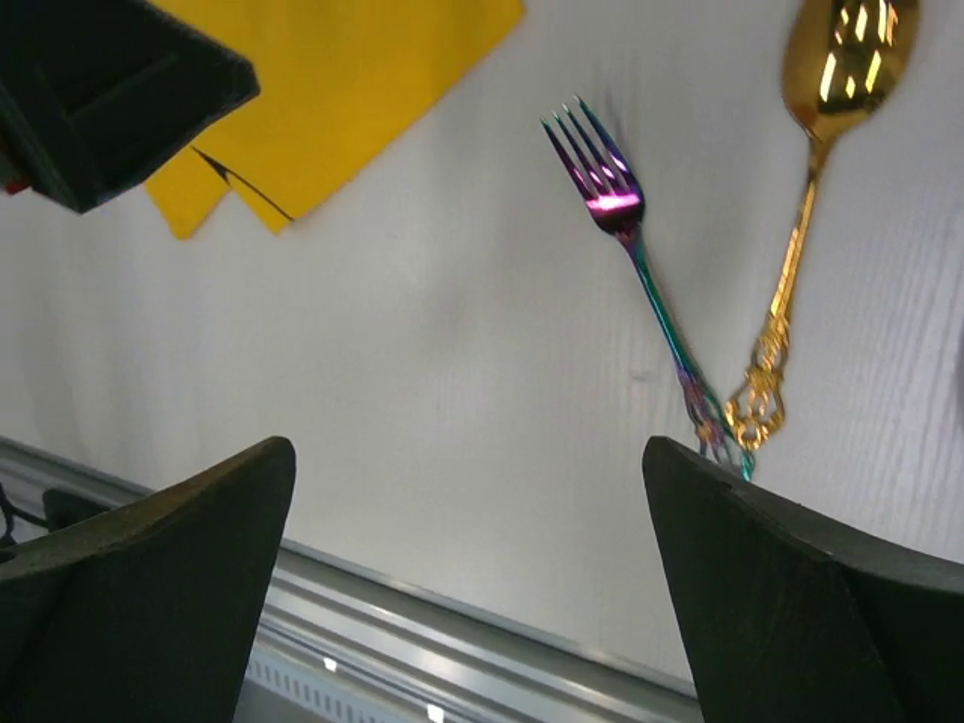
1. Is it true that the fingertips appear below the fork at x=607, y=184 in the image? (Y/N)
Y
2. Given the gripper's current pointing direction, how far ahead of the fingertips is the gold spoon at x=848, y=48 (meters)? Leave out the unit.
0.159
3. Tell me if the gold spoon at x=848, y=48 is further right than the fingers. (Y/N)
Y
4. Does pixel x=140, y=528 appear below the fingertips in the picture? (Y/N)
Y
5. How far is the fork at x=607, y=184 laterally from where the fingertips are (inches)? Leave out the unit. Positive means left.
-2.5
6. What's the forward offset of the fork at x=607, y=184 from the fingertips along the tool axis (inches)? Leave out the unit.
6.5
